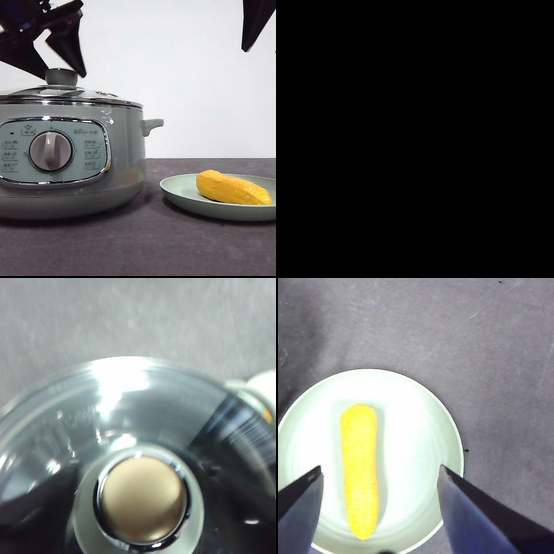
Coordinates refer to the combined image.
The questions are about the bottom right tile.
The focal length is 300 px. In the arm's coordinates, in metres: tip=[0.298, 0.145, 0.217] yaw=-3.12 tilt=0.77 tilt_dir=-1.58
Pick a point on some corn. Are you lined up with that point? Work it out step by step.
Corn: at (360, 469)
Where the gripper would land, going straight down: (373, 511)
Offset right in the image: about -0.013 m
Offset up in the image: about 0.037 m
Image right, in the arm's axes = (cos(yaw), sin(yaw)) = (cos(-3.12), sin(-3.12)) = (-1.000, -0.022)
Image up, in the arm's axes = (-sin(yaw), cos(yaw)) = (0.022, -1.000)
Move = offset right * image right + offset up * image up = -0.013 * (-1.000, -0.022) + 0.037 * (0.022, -1.000) = (0.014, -0.037) m
Target = tip + move = (0.298, 0.145) + (0.014, -0.037) = (0.312, 0.108) m
Distance to move = sqrt(0.014^2 + (-0.037)^2) = 0.040 m
Lined up (within 0.02 m)? 0.040 >= 0.02, so no
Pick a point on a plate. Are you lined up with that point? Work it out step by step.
Plate: at (430, 423)
Where the gripper would land, going straight down: (373, 511)
Offset right in the image: about 0.063 m
Offset up in the image: about 0.097 m
Image right, in the arm's axes = (cos(yaw), sin(yaw)) = (cos(-3.12), sin(-3.12)) = (-1.000, -0.022)
Image up, in the arm's axes = (-sin(yaw), cos(yaw)) = (0.022, -1.000)
Move = offset right * image right + offset up * image up = 0.063 * (-1.000, -0.022) + 0.097 * (0.022, -1.000) = (-0.061, -0.098) m
Target = tip + move = (0.298, 0.145) + (-0.061, -0.098) = (0.237, 0.047) m
Distance to move = sqrt((-0.061)^2 + (-0.098)^2) = 0.115 m
Lined up (within 0.02 m)? 0.115 >= 0.02, so no
